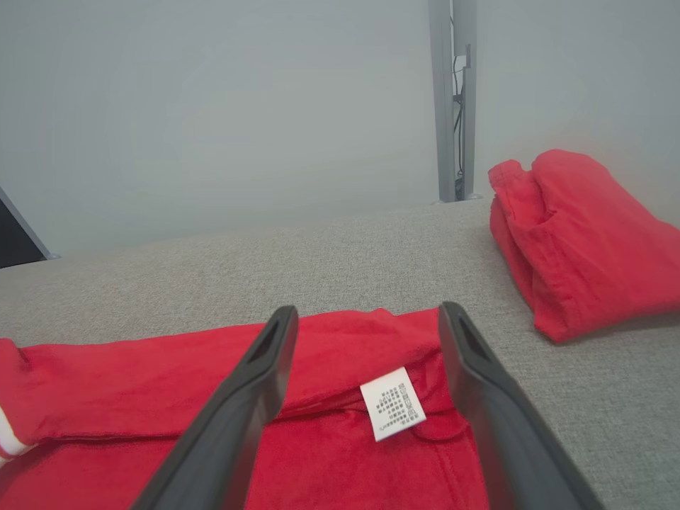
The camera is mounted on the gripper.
Check whether the surface at (605, 35) lies at a greater depth than the surface at (73, 75). Yes or no? Answer: no
Estimate how far from the lens the surface at (403, 45) is. In centimetres, please. Answer: 59.2
From where this photo was taken, how far away is the surface at (559, 376)? In centimetres, please. Answer: 18.6
